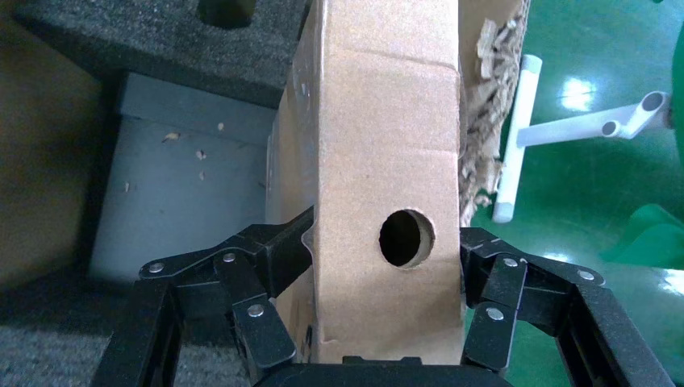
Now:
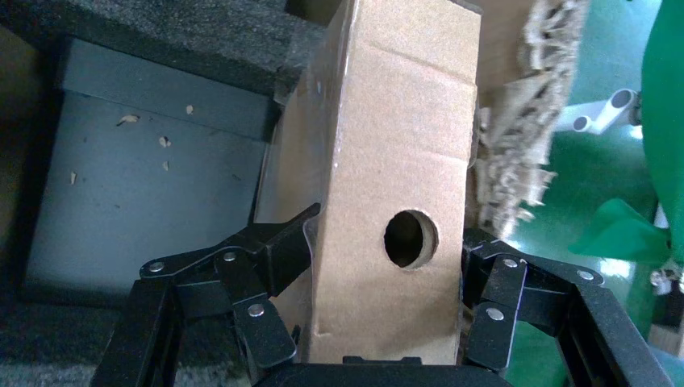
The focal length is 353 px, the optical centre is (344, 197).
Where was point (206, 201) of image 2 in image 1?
[236, 207]
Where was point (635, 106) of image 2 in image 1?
[668, 109]
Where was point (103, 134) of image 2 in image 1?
[151, 150]
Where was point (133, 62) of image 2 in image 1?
[175, 89]
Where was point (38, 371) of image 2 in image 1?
[98, 342]
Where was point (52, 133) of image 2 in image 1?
[111, 150]
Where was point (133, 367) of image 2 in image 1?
on the gripper
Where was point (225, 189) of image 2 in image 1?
[252, 196]
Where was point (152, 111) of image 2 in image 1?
[190, 129]
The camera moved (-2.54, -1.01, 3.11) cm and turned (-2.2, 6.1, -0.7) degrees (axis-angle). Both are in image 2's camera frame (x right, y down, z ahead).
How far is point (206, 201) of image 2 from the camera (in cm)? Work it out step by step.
In image 1: (236, 207)
Lens distortion: small
With the camera's turn undone = (236, 207) rotated by (2.2, -6.1, 0.7) degrees = (193, 192)
Disparity in x = 193 - 206 = -13 px
Pixels from centre = 193 - 344 = -151 px
Depth = (focal length × move right - pixels from centre × move ahead) / disparity = (353 × (-2.54) - (-151) × 3.11) / (-13) = (-896.62 - (-469.61)) / (-13) = -427.01 / (-13) = 32.8 cm
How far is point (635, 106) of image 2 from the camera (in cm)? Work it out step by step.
In image 1: (668, 109)
Lens distortion: small
With the camera's turn undone = (668, 109) rotated by (2.2, -6.1, 0.7) degrees = (608, 106)
Disparity in x = 608 - 635 = -27 px
Pixels from centre = 608 - 344 = 264 px
Depth = (focal length × move right - pixels from centre × move ahead) / disparity = (353 × (-2.54) - 264 × 3.11) / (-27) = (-896.62 - 821.04) / (-27) = -1717.66 / (-27) = 63.6 cm
